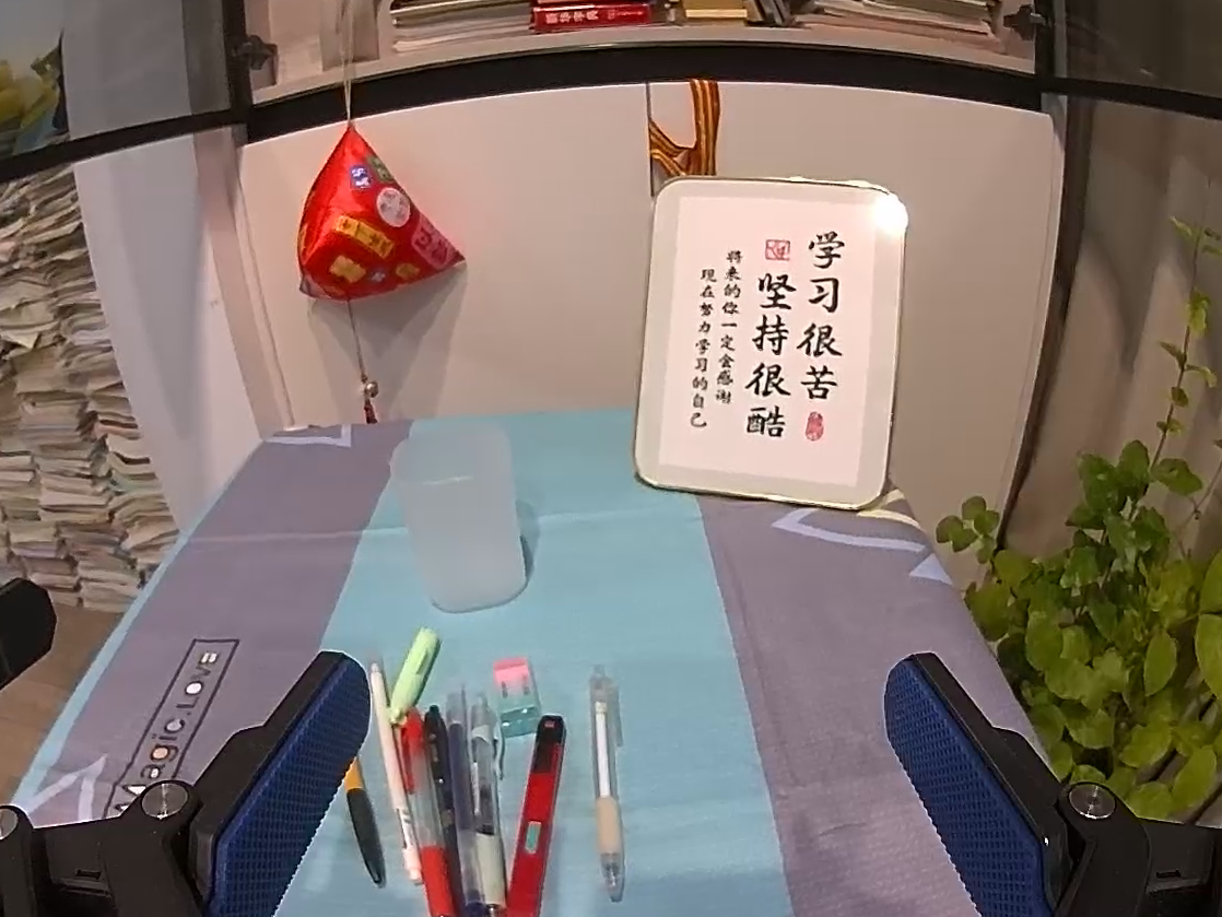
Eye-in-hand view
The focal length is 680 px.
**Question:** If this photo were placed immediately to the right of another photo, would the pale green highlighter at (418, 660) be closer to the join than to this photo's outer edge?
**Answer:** Yes.

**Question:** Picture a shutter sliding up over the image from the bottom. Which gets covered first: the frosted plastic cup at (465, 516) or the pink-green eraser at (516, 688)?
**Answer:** The pink-green eraser.

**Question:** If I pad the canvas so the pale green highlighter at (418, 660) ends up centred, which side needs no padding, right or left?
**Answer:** Right.

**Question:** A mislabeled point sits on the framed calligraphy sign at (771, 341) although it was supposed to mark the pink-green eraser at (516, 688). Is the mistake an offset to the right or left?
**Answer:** Right.

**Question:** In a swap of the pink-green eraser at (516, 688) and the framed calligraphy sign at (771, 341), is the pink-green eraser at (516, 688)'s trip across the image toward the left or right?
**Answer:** Right.

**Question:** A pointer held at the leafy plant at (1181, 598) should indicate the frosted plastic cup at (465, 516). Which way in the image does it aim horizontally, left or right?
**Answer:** Left.

